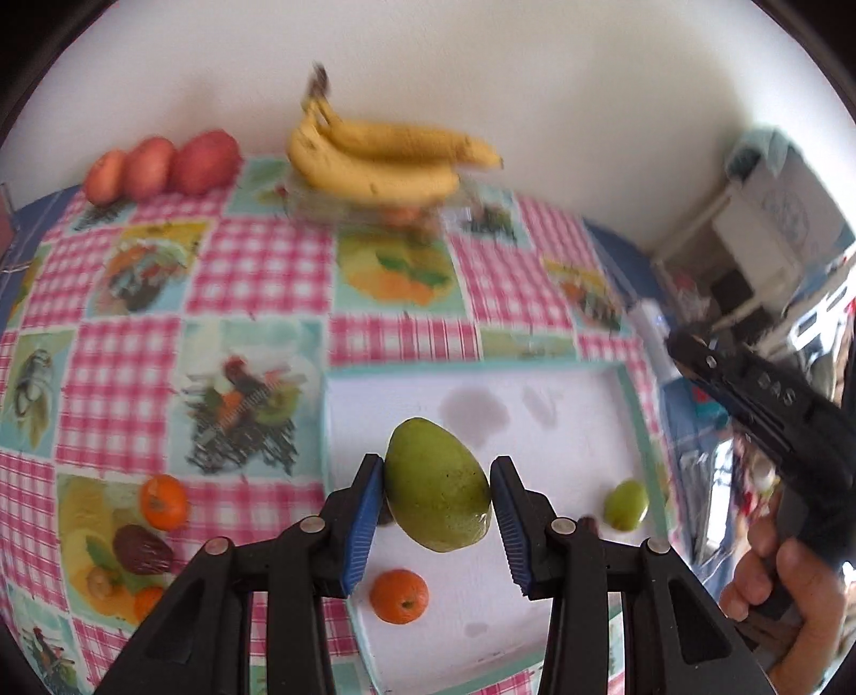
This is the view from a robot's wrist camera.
Input: width check, the smooth green oval fruit near 438,491 vs 1.9 centimeters: is it wider
Output: Yes.
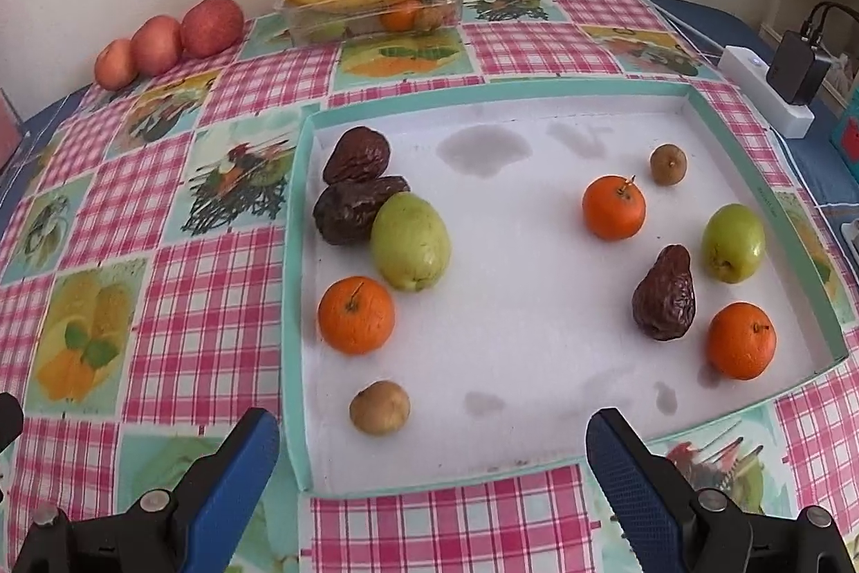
Input: width check, the orange near 356,307 vs 2 centimeters: is it wider
Output: Yes.
